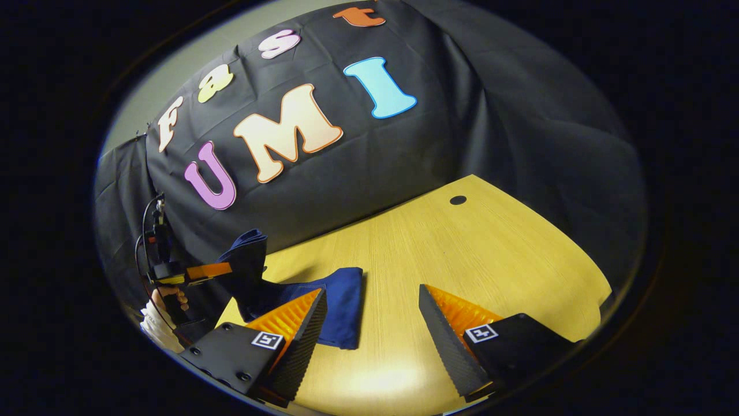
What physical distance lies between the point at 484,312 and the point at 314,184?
0.626 metres

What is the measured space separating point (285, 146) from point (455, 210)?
0.602 meters

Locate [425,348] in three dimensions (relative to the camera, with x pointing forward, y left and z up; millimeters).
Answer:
(215, -91, -249)

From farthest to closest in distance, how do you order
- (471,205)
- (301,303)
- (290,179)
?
(290,179) > (471,205) > (301,303)

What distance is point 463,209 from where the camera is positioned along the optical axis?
0.491 m

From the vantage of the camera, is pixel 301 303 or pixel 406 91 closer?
pixel 301 303

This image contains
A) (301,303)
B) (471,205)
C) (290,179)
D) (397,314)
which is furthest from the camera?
(290,179)

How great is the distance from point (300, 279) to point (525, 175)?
1049 mm

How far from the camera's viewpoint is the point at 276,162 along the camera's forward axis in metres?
0.581

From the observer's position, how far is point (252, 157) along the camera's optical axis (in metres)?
0.562

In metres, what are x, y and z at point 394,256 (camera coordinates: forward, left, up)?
(0.463, -0.063, -0.127)

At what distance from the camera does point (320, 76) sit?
0.457m

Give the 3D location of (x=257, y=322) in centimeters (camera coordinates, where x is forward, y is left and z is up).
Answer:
(8.3, 7.2, -8.0)

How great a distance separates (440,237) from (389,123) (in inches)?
16.90

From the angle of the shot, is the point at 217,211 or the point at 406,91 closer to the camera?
the point at 406,91

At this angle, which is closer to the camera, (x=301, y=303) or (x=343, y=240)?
(x=301, y=303)

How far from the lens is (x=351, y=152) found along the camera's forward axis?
0.579 metres

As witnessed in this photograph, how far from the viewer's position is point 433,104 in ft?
1.697

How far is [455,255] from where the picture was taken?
0.368 metres

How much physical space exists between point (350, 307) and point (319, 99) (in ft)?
2.251

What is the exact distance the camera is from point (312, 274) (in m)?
0.545

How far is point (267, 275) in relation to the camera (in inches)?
25.83

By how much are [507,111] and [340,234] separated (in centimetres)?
90.2
